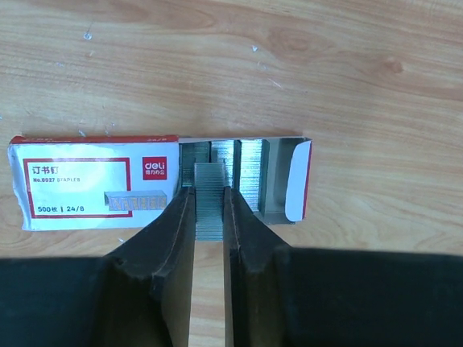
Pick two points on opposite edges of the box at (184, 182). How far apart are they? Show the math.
True size ~ 12.7 cm
Opposite edges: (13, 184), (307, 181)
Apparent size = sqrt((307 - 13)**2 + (184 - 181)**2) = 294 px
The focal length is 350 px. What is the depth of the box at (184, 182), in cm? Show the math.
Depth = focal length * true size / apparent size = 350 * 12.7 / 294 = 15.1 cm
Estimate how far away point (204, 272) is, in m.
0.172
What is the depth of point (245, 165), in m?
0.155
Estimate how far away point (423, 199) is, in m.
0.172
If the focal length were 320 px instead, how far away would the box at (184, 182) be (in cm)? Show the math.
Depth = focal length * true size / apparent size = 320 * 12.7 / 294 = 13.8 cm
